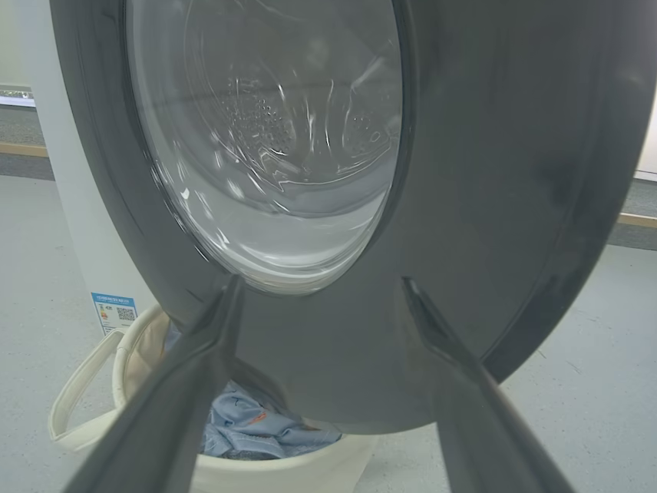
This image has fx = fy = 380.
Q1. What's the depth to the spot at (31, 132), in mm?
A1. 1173 millimetres

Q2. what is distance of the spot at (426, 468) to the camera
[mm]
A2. 547 millimetres

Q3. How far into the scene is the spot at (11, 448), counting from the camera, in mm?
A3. 499 millimetres

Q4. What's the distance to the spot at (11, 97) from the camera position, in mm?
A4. 1192 millimetres

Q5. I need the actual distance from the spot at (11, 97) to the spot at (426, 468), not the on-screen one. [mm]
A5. 1561 millimetres

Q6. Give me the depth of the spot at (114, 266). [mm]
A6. 531 millimetres

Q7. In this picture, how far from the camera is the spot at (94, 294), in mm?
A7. 564 millimetres

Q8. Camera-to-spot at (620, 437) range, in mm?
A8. 627 millimetres

